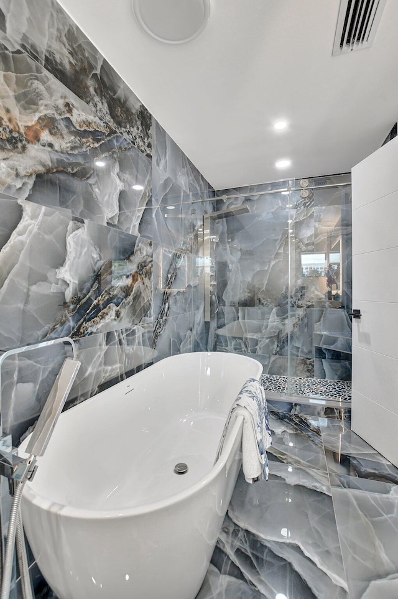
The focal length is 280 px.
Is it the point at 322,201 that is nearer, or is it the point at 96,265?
the point at 96,265

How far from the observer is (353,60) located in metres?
1.63

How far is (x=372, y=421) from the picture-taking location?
2.17 meters

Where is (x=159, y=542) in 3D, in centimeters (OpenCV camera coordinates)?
(-11, 69, 78)

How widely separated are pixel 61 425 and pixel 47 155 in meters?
1.20

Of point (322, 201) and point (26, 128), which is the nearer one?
point (26, 128)

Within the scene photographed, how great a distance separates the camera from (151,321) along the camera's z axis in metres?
2.15

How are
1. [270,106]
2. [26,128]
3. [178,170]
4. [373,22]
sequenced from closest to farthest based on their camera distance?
[26,128]
[373,22]
[270,106]
[178,170]

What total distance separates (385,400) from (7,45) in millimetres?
2904

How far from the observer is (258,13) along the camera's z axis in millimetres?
1371

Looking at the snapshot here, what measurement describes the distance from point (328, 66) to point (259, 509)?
8.67ft

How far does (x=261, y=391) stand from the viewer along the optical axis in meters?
1.66

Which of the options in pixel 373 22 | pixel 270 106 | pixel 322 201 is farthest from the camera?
pixel 322 201

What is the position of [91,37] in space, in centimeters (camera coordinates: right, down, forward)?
(-58, -142, 150)

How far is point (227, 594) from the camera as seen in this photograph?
3.72ft

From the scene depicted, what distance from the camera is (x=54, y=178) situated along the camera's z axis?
127 centimetres

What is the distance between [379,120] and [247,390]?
2.36 meters

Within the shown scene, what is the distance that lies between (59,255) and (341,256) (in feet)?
10.3

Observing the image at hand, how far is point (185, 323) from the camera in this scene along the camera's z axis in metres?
2.85

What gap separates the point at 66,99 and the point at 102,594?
1935 mm

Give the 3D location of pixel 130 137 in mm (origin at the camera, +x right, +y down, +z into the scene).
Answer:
(-457, -1090, 1864)

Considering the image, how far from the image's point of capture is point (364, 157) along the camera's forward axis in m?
2.88
